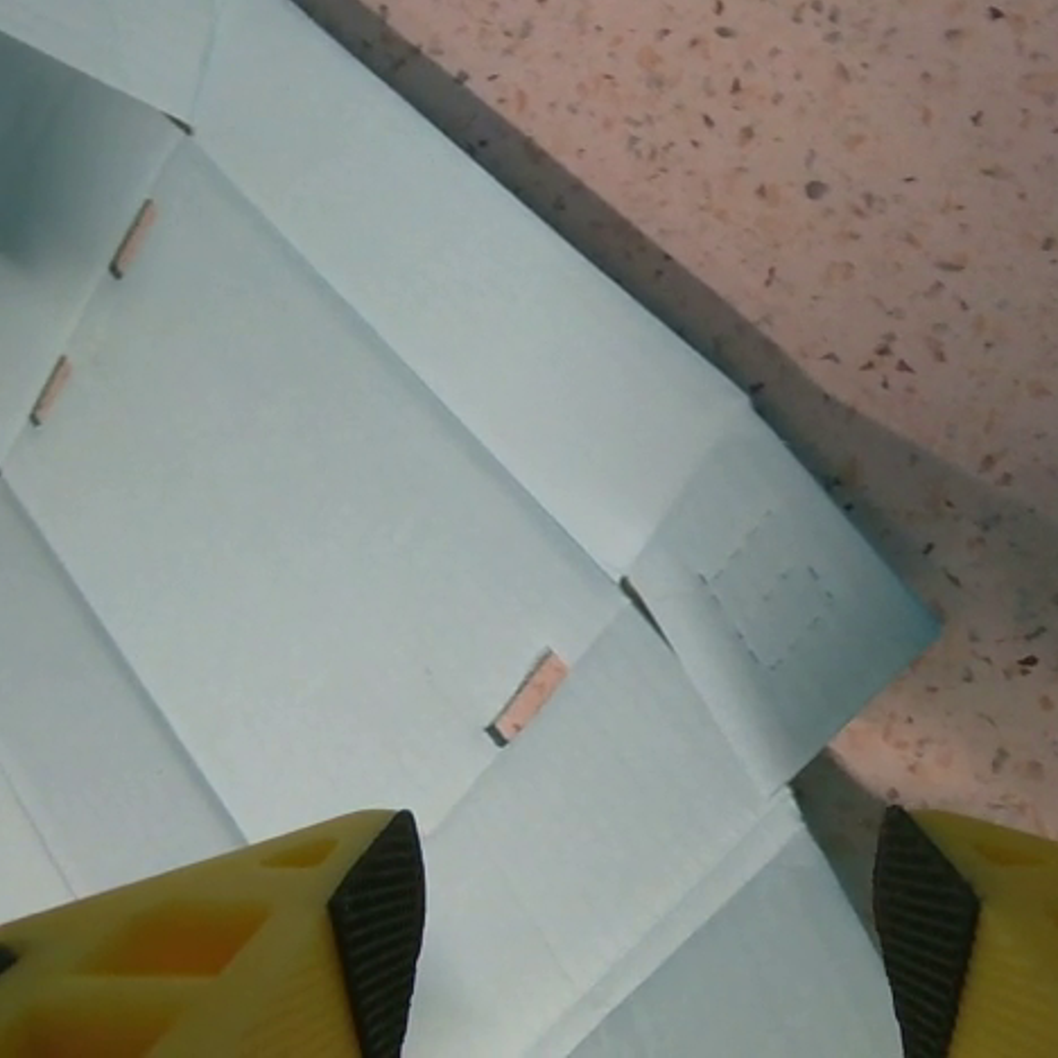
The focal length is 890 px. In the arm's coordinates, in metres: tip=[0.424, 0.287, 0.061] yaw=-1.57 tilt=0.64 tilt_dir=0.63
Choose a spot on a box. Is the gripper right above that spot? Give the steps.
Box: pixel (317, 496)
Where the gripper would land: (775, 760)
Offset right in the image ≈ -0.094 m
Offset up in the image ≈ 0.045 m
Image right, in the arm's axes = (cos(yaw), sin(yaw)) = (cos(-1.57), sin(-1.57)) = (0.001, -1.000)
Image up, in the arm's axes = (-sin(yaw), cos(yaw)) = (1.000, 0.001)
Move = offset right * image right + offset up * image up = -0.094 * (0.001, -1.000) + 0.045 * (1.000, 0.001) = (0.045, 0.094) m
New position = tip + move = (0.424, 0.287) + (0.045, 0.094) = (0.469, 0.381) m
Length of the move = sqrt(0.045^2 + 0.094^2) = 0.104 m
Lined up (within 0.02 m)? 0.104 >= 0.02, so no
